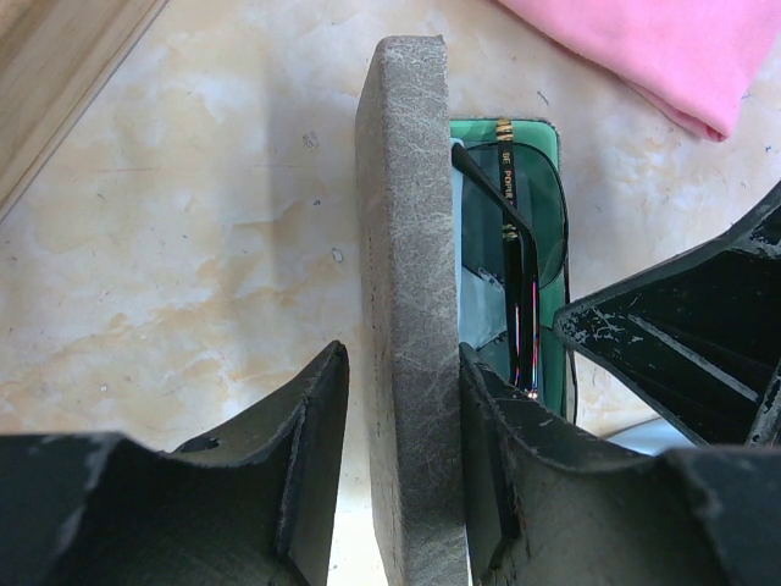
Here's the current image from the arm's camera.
The photo places the upright grey lid at x=409, y=244 at a depth of 11 cm.
Measured sideways from the fingers, the position of the sunglasses at x=519, y=281 is 4 cm right.
Only counting the approach direction, the sunglasses at x=519, y=281 are forward of the fingertip plane by 4 cm.
